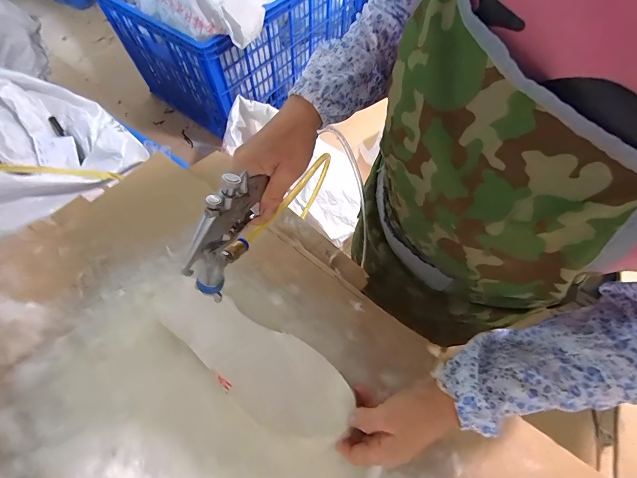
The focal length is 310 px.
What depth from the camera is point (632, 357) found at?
0.823 ft

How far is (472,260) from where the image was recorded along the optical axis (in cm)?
27.2

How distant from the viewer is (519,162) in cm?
19.9

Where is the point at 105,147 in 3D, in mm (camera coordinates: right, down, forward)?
(-404, -173, 592)

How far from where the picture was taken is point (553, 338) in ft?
0.944

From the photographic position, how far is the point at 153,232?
0.466m

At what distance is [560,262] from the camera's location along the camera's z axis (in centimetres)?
20.6

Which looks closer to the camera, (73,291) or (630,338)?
(630,338)

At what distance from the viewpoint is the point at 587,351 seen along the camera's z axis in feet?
0.855

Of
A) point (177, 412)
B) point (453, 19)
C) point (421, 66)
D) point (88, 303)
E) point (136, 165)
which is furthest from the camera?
point (136, 165)

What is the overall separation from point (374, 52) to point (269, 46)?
1.179m

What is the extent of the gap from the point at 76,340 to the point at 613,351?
555 mm

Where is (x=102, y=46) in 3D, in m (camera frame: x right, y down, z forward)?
(-1.307, -1.162, 1.892)

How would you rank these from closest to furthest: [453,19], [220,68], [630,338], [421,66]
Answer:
[453,19]
[421,66]
[630,338]
[220,68]

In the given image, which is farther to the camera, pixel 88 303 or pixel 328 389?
pixel 88 303

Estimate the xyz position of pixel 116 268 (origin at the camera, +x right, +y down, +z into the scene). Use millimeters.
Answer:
(-278, 41, 431)

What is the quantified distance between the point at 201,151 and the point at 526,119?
5.061 ft

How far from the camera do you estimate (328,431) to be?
1.065ft

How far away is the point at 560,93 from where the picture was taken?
16.2cm

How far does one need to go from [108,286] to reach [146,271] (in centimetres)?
5.1

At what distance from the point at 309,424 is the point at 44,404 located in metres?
0.294

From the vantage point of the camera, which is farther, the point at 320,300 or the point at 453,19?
the point at 320,300

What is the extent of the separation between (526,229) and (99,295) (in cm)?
48.3
